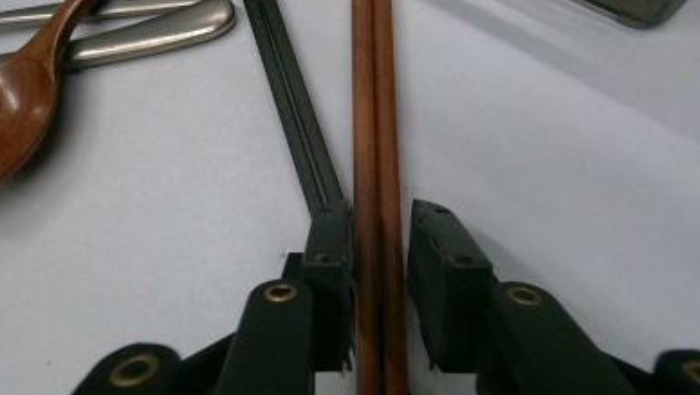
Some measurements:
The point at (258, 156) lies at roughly 5.2 inches from the camera.
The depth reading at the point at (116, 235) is 5.0 inches.
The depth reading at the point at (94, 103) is 5.8 inches.
